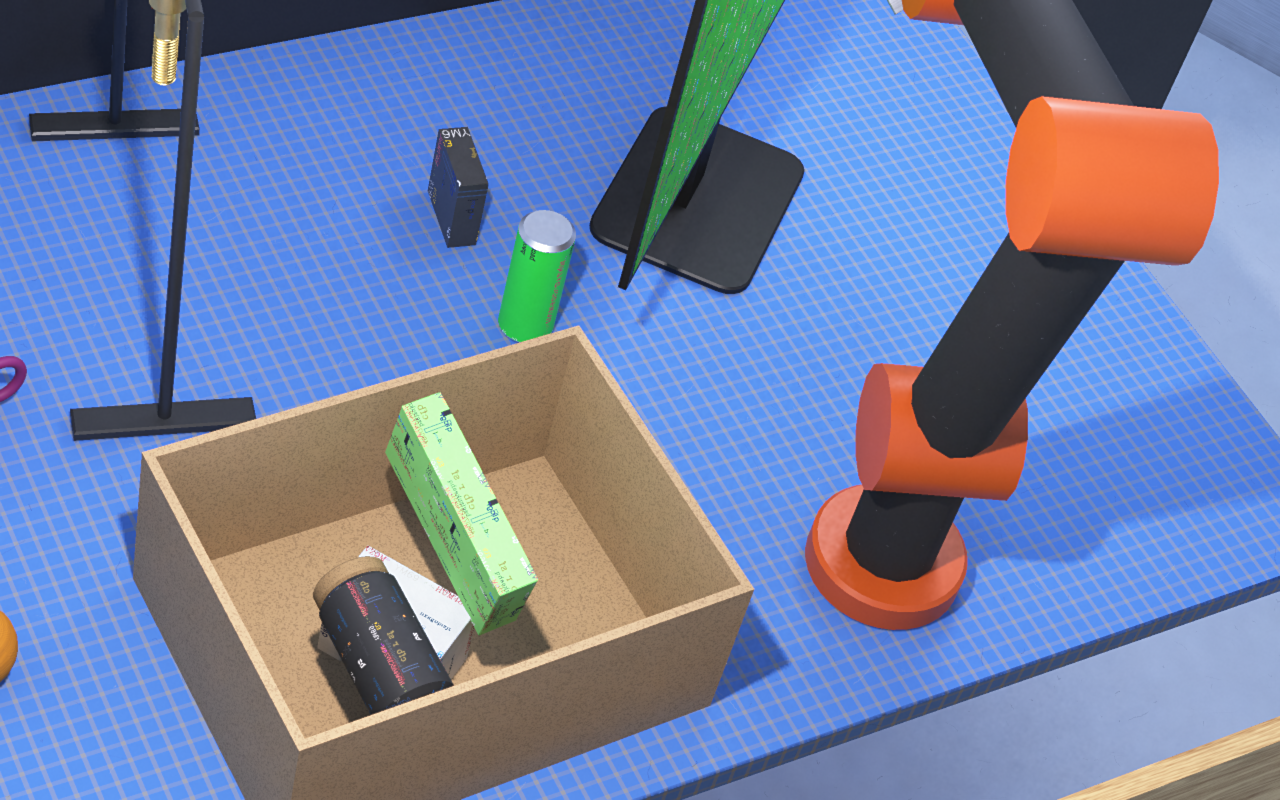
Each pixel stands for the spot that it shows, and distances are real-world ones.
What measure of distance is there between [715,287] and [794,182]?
18.0cm

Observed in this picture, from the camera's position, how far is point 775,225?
2.565 metres

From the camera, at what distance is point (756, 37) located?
2.458m

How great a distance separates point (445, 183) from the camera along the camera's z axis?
8.046 ft

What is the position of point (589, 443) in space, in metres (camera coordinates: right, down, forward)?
(-0.044, 0.038, 2.234)

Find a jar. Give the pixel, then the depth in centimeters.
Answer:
[378,635], 199.8 centimeters

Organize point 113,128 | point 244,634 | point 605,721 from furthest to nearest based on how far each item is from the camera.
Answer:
point 113,128 > point 605,721 > point 244,634

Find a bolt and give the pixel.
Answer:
(166, 39)

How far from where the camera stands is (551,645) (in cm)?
219.0

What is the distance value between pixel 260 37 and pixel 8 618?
78.0 cm

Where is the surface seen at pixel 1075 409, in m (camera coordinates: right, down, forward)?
(0.424, 0.009, 2.494)

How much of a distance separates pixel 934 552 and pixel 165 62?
2.568 ft

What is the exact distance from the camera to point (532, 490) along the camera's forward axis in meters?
2.296

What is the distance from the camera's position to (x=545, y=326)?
94.33 inches

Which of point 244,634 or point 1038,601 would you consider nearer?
point 244,634

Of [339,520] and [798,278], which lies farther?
[798,278]

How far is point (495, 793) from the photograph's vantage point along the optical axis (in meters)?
2.088

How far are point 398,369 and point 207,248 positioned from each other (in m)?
0.223

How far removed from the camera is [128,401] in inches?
89.65
